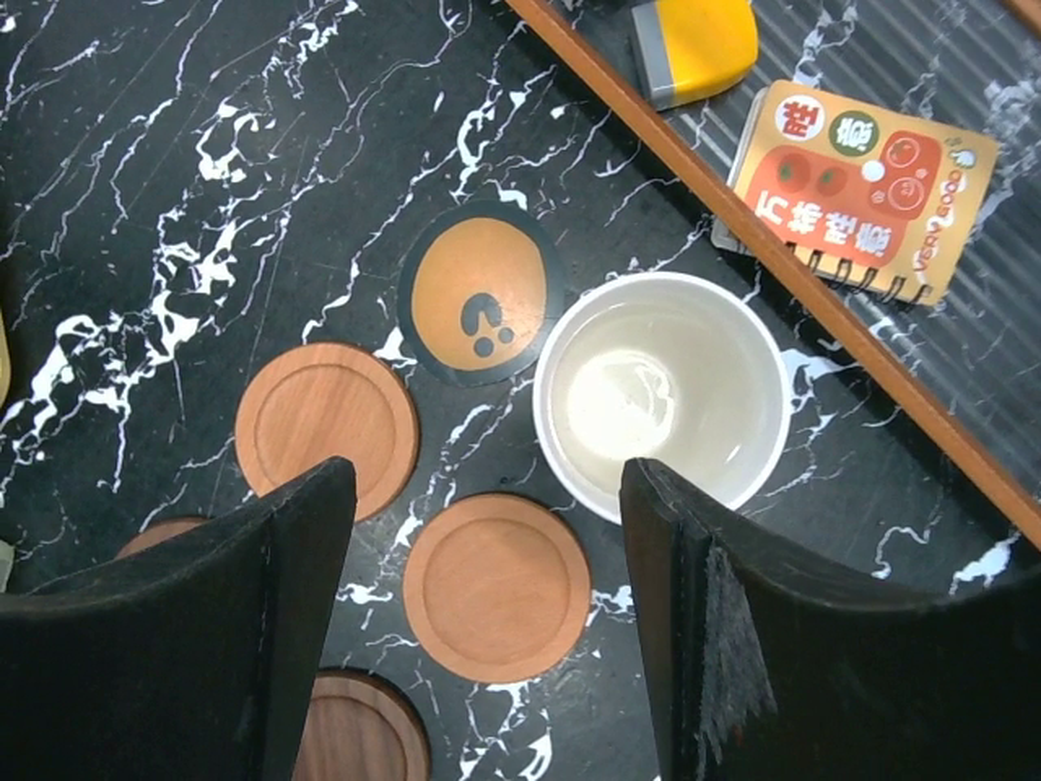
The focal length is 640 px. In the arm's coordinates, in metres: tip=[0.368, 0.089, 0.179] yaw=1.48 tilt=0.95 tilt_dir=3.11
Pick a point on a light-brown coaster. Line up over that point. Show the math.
Light-brown coaster: at (363, 733)
Where the gripper would land: (518, 454)
Error right in the picture: about -0.073 m
Error up in the picture: about -0.134 m
Picture right, in the arm's axes = (cos(yaw), sin(yaw)) = (cos(1.48), sin(1.48)) = (0.091, 0.996)
Picture up, in the arm's axes = (-sin(yaw), cos(yaw)) = (-0.996, 0.091)
Move = error right * picture right + error up * picture up = -0.073 * (0.091, 0.996) + (-0.134) * (-0.996, 0.091) = (0.127, -0.085) m
New position = tip + move = (0.368, 0.089) + (0.127, -0.085) = (0.495, 0.004) m
Length of the move = sqrt(0.127^2 + (-0.085)^2) = 0.153 m
Lined up already (within 0.02 m)? 0.153 >= 0.02, so no
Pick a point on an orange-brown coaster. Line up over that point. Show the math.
Orange-brown coaster: at (496, 570)
Where the gripper would land: (518, 454)
Error right in the picture: about -0.009 m
Error up in the picture: about -0.055 m
Picture right, in the arm's axes = (cos(yaw), sin(yaw)) = (cos(1.48), sin(1.48)) = (0.091, 0.996)
Picture up, in the arm's axes = (-sin(yaw), cos(yaw)) = (-0.996, 0.091)
Move = error right * picture right + error up * picture up = -0.009 * (0.091, 0.996) + (-0.055) * (-0.996, 0.091) = (0.054, -0.014) m
New position = tip + move = (0.368, 0.089) + (0.054, -0.014) = (0.422, 0.075) m
Length of the move = sqrt(0.054^2 + (-0.014)^2) = 0.056 m
Lined up already (within 0.02 m)? 0.056 >= 0.02, so no
